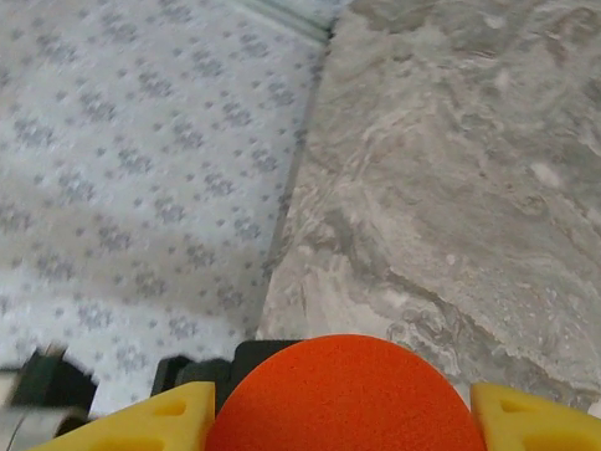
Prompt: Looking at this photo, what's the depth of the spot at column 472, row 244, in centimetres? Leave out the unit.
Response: 42.1

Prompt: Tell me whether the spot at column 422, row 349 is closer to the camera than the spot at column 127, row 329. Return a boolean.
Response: True

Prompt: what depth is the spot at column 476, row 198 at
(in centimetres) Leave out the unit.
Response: 43.0

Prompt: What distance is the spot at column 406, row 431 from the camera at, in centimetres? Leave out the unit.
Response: 7.8

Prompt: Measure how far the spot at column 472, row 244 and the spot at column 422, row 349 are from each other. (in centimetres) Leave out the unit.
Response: 11.0

